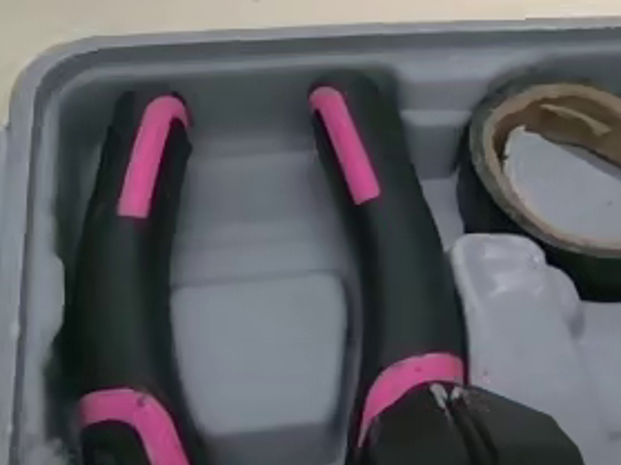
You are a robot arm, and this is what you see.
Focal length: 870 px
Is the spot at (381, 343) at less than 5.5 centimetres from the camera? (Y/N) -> N
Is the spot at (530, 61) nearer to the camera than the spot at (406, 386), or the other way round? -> the spot at (406, 386)
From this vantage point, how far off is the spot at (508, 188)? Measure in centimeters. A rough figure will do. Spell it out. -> fourteen centimetres
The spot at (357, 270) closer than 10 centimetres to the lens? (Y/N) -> N
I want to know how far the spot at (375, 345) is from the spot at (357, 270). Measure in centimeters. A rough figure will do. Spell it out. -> two centimetres
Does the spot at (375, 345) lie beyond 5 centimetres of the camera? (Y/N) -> Y
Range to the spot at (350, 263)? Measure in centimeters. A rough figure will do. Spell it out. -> thirteen centimetres
